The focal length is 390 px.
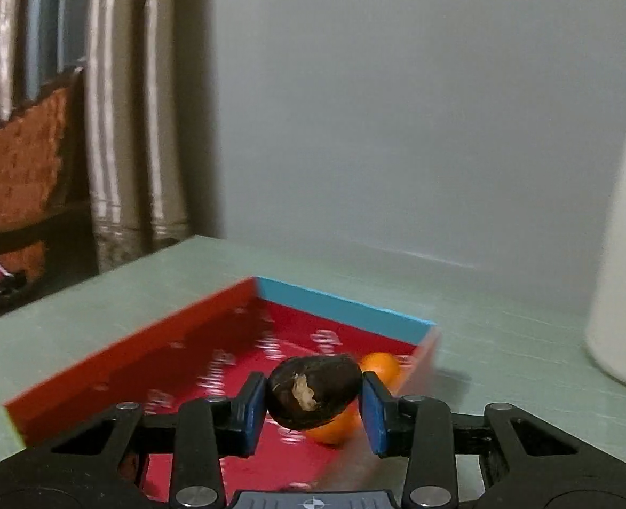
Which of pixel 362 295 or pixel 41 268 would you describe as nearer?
pixel 362 295

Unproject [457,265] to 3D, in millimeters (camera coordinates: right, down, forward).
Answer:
(182, 12, 482)

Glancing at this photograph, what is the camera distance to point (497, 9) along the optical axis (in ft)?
1.198

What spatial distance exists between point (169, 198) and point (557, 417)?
643 mm

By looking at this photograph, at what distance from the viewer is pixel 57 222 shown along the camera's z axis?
0.675m

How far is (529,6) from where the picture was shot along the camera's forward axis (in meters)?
0.341

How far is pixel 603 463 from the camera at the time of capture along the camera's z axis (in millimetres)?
53

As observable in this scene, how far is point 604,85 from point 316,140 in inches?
15.40

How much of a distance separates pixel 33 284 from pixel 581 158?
3.186 feet

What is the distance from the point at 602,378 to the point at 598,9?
0.387 metres

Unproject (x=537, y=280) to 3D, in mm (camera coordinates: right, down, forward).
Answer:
(267, 26, 421)

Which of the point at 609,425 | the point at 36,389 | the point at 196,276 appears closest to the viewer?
the point at 36,389

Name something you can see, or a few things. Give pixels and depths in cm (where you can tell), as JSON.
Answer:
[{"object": "red box", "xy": [128, 370], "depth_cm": 24.7}, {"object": "dark brown avocado", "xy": [315, 389]}]

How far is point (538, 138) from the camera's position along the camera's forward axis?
1.263ft

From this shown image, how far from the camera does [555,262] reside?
40.4cm

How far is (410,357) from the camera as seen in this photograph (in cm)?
27.4

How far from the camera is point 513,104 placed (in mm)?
392

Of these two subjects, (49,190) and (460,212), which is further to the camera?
(49,190)
